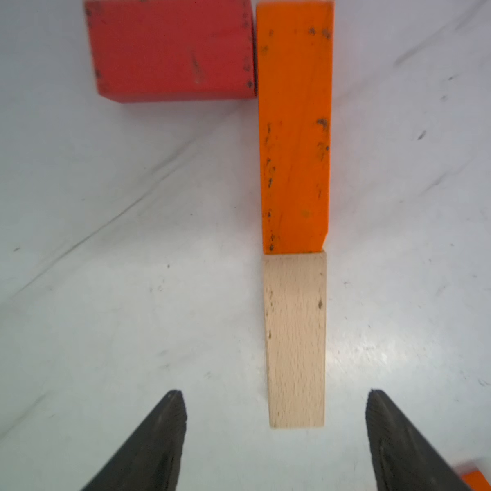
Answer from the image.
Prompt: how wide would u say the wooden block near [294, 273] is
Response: 2.7 cm

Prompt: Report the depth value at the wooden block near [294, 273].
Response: 11.8 cm

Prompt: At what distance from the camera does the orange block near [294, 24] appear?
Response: 9.4 cm

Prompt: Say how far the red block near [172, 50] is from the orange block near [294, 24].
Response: 4.3 cm

